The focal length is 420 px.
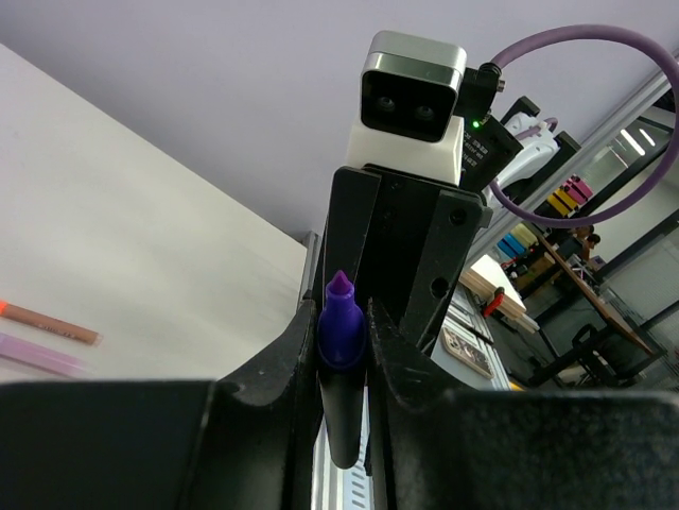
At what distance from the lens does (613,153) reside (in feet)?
16.418

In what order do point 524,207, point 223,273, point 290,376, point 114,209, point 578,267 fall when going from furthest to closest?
point 578,267 → point 524,207 → point 223,273 → point 114,209 → point 290,376

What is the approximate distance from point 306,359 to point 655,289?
5072mm

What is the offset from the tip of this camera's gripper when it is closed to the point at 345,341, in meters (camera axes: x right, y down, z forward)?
(0.002, 0.006, -0.030)

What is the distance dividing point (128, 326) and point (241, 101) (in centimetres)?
46.1

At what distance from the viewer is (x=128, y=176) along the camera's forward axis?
0.602m

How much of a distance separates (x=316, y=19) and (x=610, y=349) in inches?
165.32

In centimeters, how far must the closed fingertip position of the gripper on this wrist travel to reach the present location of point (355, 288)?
6.8

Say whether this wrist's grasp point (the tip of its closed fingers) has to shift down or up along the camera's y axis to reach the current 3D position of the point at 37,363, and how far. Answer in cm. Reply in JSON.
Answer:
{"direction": "down", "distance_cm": 6.9}

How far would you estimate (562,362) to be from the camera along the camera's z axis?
368.6 cm

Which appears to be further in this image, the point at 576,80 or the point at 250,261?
the point at 576,80

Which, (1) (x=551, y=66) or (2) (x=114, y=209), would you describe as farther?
(1) (x=551, y=66)

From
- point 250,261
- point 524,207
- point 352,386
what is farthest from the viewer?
point 524,207

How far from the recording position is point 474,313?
116.3 cm

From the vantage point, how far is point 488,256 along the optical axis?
1.407m

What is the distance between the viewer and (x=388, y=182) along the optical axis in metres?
0.198

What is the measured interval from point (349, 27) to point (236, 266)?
0.425m

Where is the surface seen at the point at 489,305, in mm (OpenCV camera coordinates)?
(414, 140, 1192)

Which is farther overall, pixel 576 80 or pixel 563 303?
pixel 563 303

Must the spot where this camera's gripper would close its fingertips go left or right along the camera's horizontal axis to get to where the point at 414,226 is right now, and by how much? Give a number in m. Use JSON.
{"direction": "right", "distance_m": 0.035}

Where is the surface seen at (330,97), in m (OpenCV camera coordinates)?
(-0.026, -0.279, 0.727)

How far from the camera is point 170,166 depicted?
2.277ft

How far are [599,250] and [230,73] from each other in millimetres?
4919

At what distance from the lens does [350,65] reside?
0.700m

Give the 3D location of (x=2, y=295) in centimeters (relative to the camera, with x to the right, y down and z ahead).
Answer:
(-30.6, 3.5, 36.7)

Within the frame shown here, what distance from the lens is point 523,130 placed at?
45.7 cm

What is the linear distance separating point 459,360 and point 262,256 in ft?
1.590
